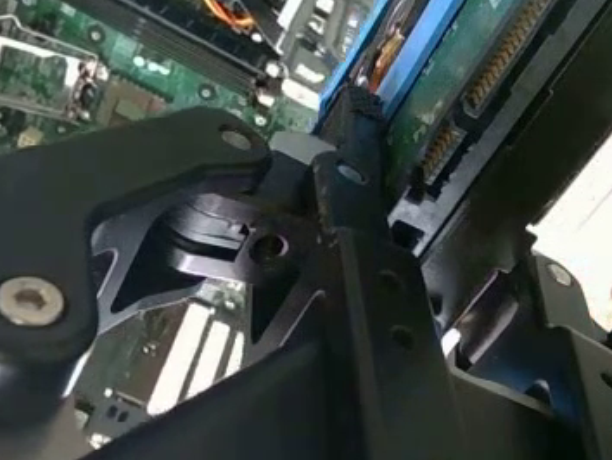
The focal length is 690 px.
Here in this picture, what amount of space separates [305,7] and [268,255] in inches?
7.44

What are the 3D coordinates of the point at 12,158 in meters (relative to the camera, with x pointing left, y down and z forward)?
(0.035, -0.009, 0.085)

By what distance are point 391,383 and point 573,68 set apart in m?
0.066

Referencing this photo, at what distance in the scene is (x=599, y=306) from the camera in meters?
0.522

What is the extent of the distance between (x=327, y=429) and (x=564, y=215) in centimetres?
44.9

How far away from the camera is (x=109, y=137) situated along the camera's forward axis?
3.81 inches

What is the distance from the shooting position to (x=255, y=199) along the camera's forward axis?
4.24 inches

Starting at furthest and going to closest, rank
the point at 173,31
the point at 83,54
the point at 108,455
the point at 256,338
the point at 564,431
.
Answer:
the point at 83,54, the point at 173,31, the point at 256,338, the point at 564,431, the point at 108,455

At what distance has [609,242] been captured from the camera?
1.609 ft

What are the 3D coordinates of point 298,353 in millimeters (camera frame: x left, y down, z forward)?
(1, 15, 83)

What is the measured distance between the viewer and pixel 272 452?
69 mm

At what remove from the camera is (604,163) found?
45.5 cm

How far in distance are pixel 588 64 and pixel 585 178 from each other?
385 mm

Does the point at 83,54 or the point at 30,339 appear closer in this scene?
the point at 30,339

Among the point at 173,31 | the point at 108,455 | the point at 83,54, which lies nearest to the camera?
the point at 108,455

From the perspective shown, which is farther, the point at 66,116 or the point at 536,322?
the point at 66,116

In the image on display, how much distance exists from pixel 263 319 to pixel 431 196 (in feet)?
0.129

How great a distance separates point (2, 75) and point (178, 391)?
234 mm

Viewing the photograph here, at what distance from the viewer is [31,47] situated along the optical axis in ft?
1.386

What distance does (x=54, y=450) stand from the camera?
68mm

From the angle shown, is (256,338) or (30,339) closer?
(30,339)

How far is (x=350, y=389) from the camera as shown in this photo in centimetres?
7.3

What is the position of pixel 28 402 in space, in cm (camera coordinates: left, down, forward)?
(2.6, 1.6, 6.7)
